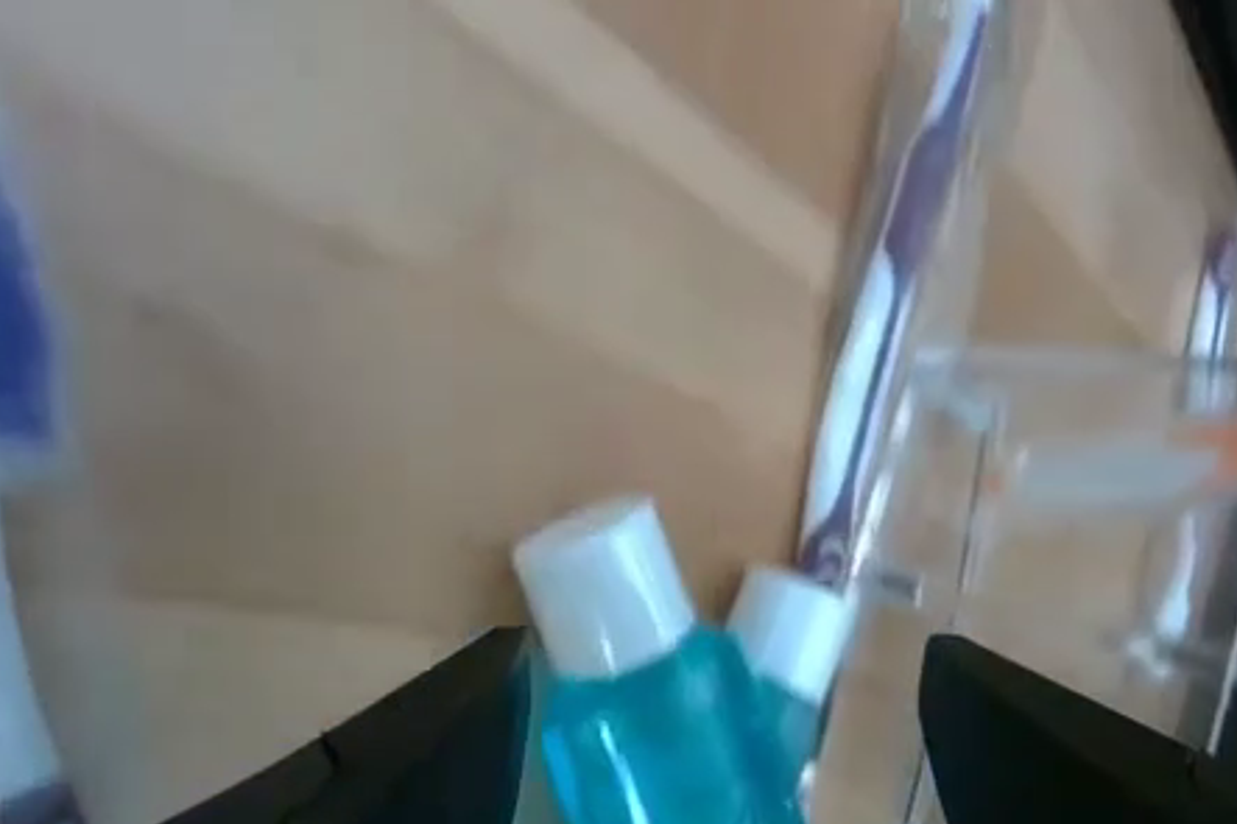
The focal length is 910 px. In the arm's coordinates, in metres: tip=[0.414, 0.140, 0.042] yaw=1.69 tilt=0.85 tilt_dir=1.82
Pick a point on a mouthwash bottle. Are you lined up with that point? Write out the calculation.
Mouthwash bottle: pixel (646, 755)
Where the gripper would land if lowered straight down: (563, 614)
Error right in the image ≈ 0.007 m
Error up in the image ≈ -0.021 m
Image right, in the arm's axes = (cos(yaw), sin(yaw)) = (cos(1.69), sin(1.69)) = (-0.119, 0.993)
Image up, in the arm's axes = (-sin(yaw), cos(yaw)) = (-0.993, -0.119)
Move = error right × image right + error up × image up = 0.007 × (-0.119, 0.993) + (-0.021) × (-0.993, -0.119) = (0.020, 0.009) m
Target = tip + move = (0.414, 0.140) + (0.020, 0.009) = (0.434, 0.149) m
Distance to move = √(0.020² + 0.009²) = 0.022 m
Lined up (within 0.02 m)? 0.022 ≥ 0.02, so no
